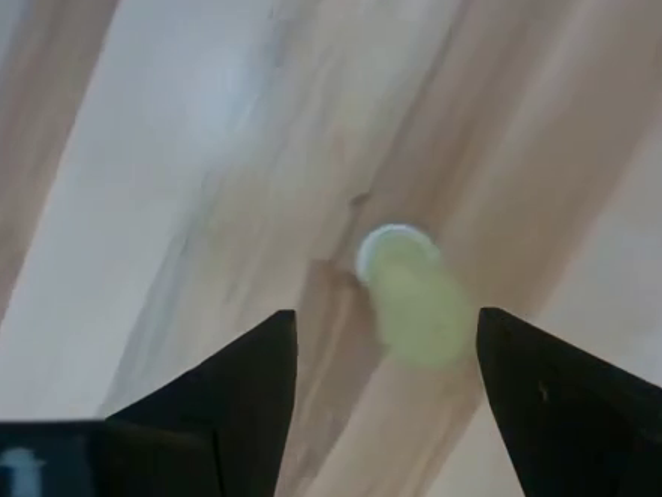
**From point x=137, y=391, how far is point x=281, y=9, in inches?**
approx. 5.8 in

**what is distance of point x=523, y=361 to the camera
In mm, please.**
approx. 81 mm

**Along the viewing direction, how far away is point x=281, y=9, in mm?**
approx. 159 mm

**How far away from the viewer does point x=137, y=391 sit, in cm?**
approx. 18.9 cm

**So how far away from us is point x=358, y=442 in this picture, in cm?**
approx. 19.5 cm

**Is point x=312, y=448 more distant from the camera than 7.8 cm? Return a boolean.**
true

